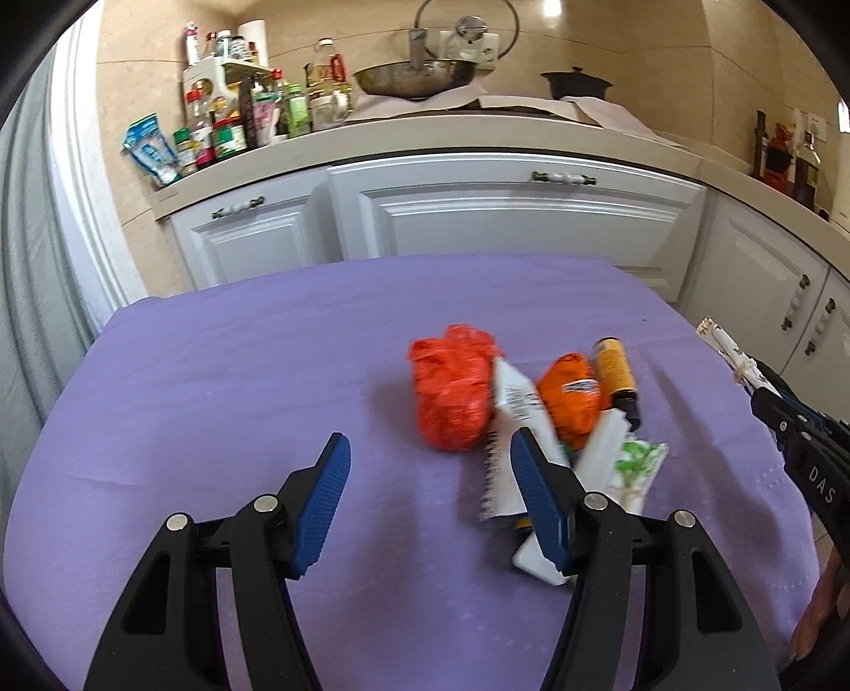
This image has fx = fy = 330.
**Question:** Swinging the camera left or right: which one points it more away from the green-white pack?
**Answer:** left

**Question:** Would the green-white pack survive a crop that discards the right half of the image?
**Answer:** no

